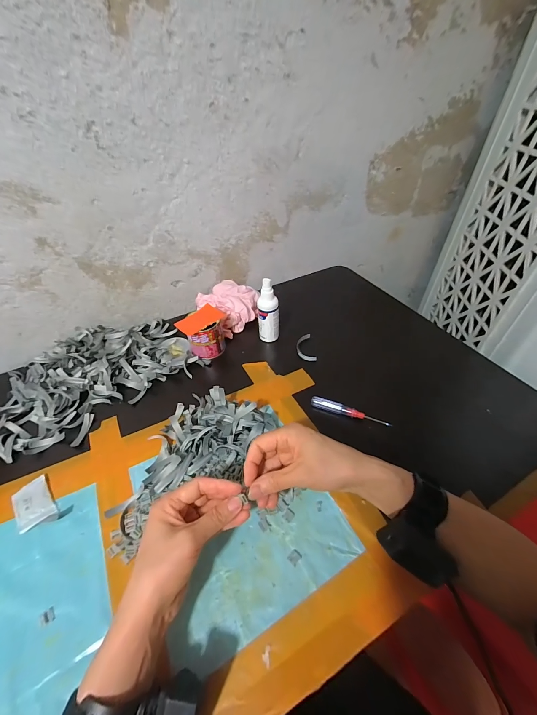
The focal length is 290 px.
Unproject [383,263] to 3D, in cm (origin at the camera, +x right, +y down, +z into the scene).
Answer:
(34.9, -28.6, 86.6)

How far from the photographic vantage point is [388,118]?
59.7cm

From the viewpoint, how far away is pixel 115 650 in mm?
215

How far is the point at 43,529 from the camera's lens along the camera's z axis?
0.344 m

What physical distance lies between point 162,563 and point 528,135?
0.904m

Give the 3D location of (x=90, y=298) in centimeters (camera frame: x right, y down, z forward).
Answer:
(-33.5, -11.1, 53.9)

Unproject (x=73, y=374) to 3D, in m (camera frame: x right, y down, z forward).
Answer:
(-0.348, 0.030, 0.509)

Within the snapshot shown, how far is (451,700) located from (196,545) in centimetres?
80.8

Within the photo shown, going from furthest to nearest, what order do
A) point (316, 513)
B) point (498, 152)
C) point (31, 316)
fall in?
point (498, 152), point (31, 316), point (316, 513)

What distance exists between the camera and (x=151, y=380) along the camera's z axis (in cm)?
50.2

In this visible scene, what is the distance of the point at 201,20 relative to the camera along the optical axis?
15.19 inches

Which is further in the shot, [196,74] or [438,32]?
[438,32]

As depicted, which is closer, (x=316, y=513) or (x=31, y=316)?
(x=316, y=513)

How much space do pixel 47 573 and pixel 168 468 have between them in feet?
0.518

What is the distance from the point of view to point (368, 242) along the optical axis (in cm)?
79.3

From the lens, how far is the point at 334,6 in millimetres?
443

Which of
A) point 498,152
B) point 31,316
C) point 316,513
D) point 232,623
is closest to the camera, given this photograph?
point 232,623

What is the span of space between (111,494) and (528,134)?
0.955 m

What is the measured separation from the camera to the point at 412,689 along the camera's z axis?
653mm

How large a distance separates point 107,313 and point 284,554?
1.718ft

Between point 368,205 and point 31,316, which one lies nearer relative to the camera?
point 31,316

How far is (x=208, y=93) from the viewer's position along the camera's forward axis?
17.18 inches

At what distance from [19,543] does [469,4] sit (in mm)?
1129
